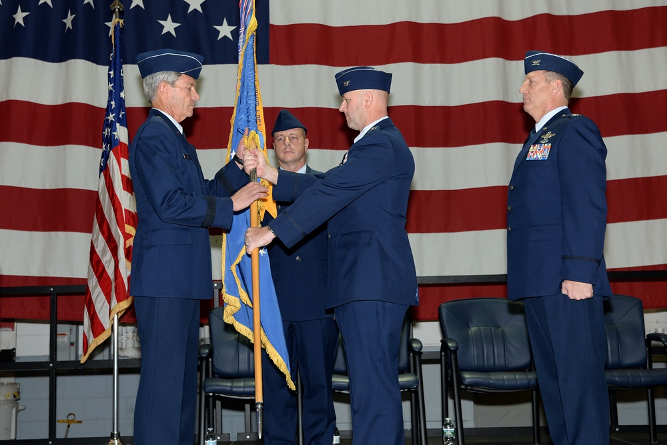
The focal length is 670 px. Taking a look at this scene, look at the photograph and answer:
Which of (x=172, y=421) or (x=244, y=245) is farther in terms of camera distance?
(x=244, y=245)

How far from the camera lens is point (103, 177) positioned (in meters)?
4.43

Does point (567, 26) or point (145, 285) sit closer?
point (145, 285)

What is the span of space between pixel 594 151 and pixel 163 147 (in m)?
1.88

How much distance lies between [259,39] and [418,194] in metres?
1.71

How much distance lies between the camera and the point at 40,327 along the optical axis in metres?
5.34

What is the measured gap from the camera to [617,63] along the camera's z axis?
16.9ft

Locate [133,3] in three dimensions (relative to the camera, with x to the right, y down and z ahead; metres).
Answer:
(-1.52, -1.67, 5.09)

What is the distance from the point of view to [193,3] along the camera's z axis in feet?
16.9

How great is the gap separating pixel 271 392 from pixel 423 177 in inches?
84.3

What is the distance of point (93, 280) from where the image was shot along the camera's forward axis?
172 inches

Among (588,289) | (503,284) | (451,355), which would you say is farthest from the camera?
(503,284)

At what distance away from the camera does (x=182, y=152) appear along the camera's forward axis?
10.0ft

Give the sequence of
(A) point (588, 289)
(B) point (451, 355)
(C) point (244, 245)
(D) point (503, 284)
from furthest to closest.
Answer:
(D) point (503, 284) → (B) point (451, 355) → (C) point (244, 245) → (A) point (588, 289)

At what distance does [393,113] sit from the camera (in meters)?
5.12

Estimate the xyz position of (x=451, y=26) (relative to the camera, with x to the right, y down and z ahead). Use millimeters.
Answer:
(923, -1529, 5207)

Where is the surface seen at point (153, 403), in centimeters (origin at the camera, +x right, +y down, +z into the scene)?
(-75, 75, 278)

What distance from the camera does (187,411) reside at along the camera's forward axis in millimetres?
2980

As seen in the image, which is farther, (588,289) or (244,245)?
(244,245)

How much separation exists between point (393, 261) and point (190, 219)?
91 cm

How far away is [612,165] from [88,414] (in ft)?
14.7

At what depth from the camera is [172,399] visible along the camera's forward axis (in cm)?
282

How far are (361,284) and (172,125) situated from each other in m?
1.13
